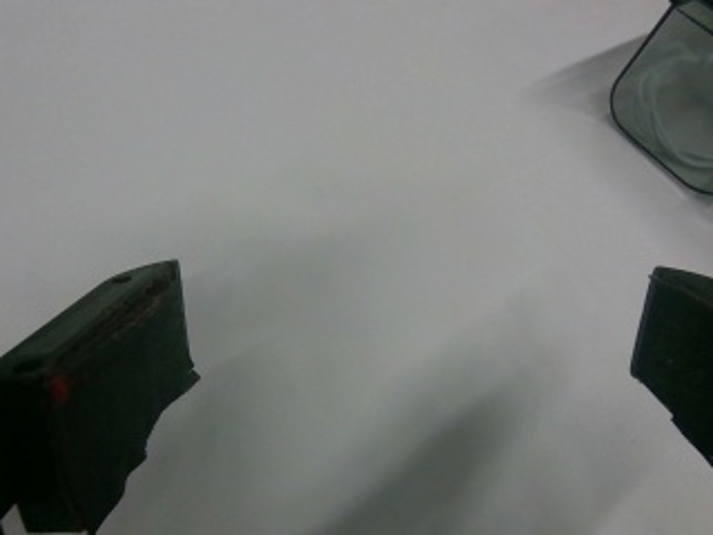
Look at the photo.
(1) how about the spot at pixel 386,108, is it farther than 20 cm from the camera
Reply YES or NO.
Solution: NO
(2) Along the viewing direction, how far away is the spot at pixel 221,235 (cm)? No need to be exact. Answer in a sentence.
Solution: The spot at pixel 221,235 sits about 13 cm away.
(3) dist the spot at pixel 491,324 to the spot at pixel 221,235 (cm)? No need to be exact. Tell me briefly.
Solution: 8 cm or so.
